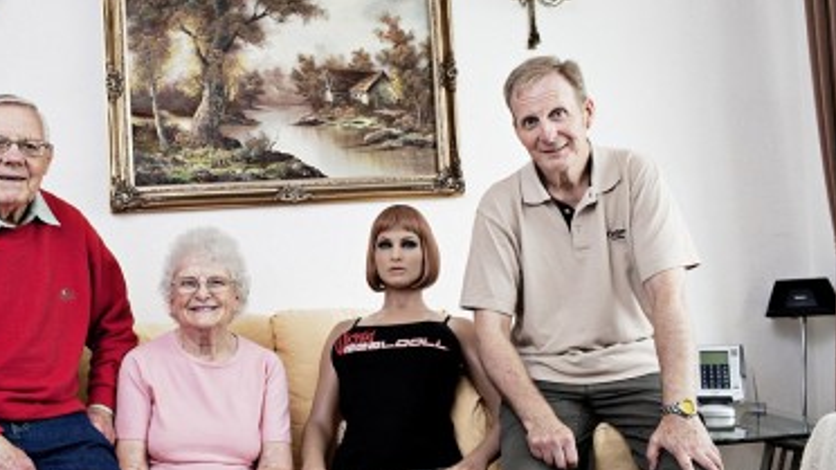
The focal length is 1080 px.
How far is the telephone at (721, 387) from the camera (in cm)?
354.7
